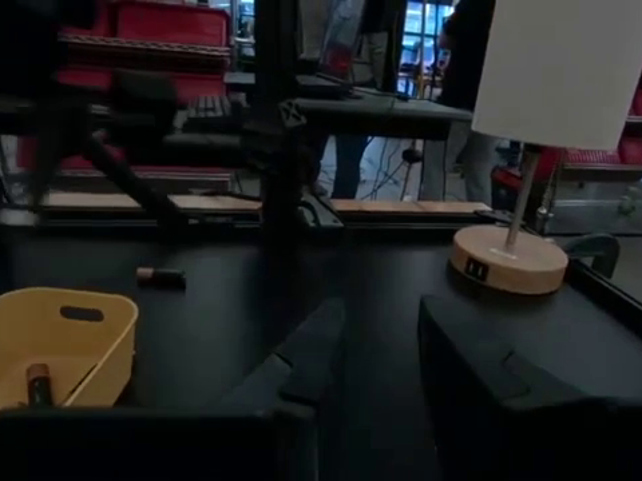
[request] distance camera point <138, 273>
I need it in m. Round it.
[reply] 0.45 metres
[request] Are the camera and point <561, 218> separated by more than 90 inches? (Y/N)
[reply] Y
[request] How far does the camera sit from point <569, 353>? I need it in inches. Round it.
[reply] 16 inches
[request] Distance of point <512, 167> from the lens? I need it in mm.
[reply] 3150 millimetres
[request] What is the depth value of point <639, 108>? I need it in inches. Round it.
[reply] 116 inches
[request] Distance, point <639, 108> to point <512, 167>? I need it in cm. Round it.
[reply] 92 centimetres
